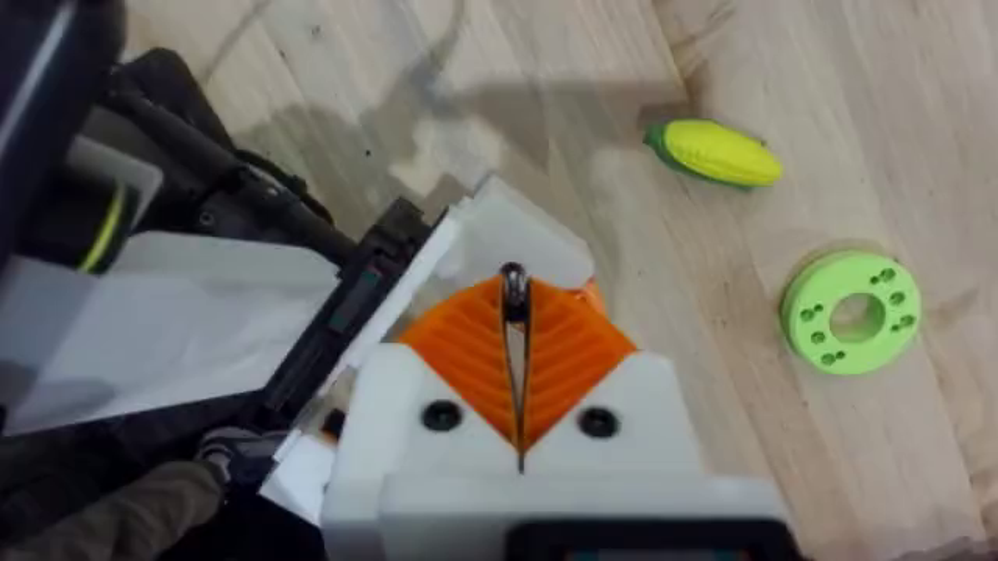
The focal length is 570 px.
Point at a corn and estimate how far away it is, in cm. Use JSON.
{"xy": [714, 151], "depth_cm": 35.7}
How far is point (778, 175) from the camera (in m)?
0.388
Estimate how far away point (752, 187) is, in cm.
39.1
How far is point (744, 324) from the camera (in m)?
0.417
